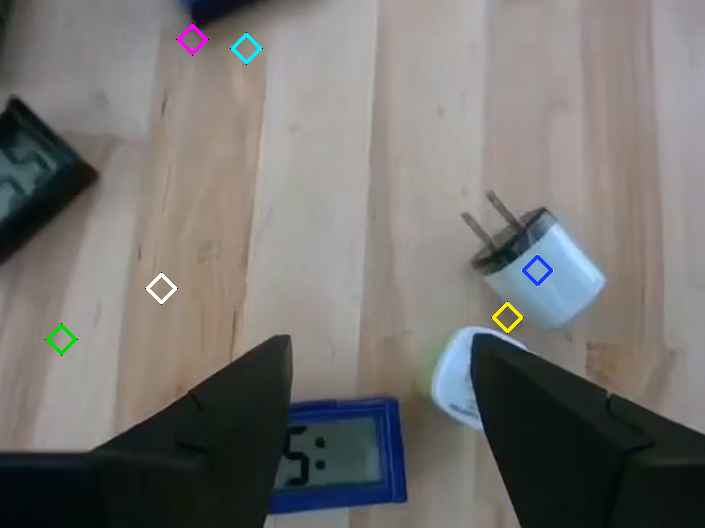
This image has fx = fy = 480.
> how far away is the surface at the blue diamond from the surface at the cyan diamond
About 13.9cm.
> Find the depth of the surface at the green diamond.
16.4cm or so.
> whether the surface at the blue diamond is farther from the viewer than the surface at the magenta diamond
No
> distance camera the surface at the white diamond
About 17.0cm.
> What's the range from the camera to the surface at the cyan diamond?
Approximately 18.8cm.
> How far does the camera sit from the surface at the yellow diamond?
Looks like 18.2cm.
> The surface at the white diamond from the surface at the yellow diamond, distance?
Approximately 13.0cm.
